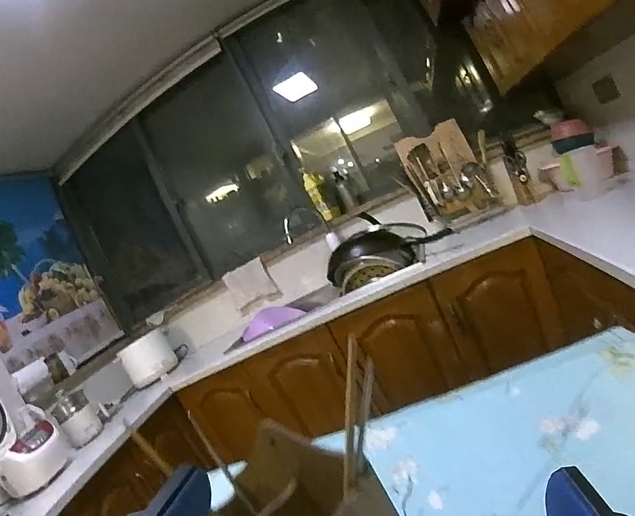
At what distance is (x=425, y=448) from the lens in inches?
17.97

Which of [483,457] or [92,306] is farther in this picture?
[92,306]

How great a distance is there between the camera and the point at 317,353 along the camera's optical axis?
136.2cm

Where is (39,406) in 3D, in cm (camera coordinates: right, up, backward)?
(-123.1, -54.7, -143.7)

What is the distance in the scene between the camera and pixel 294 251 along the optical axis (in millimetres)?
1894

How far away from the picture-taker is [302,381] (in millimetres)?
1391

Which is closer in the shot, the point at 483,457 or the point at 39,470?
the point at 483,457

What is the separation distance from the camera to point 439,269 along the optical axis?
122.4 cm

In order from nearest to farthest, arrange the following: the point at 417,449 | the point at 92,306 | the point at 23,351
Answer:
the point at 417,449 < the point at 23,351 < the point at 92,306

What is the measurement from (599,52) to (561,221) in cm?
69.8

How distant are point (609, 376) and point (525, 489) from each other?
0.624 feet

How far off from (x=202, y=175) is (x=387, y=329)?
4.468ft

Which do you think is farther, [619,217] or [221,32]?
[221,32]

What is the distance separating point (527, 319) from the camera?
46.40 inches

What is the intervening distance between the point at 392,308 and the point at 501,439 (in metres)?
0.88

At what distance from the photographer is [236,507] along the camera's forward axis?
0.31 m

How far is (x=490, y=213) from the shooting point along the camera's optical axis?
151.9 cm

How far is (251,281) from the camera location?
1.95 metres

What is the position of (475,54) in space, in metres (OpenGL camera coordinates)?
(0.689, 1.006, -1.724)

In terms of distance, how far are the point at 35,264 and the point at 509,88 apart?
241.6 cm

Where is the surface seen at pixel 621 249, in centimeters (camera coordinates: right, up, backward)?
(53.0, 4.3, -60.5)

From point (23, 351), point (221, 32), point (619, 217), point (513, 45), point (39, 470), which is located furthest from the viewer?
point (221, 32)

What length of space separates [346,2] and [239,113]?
0.78m
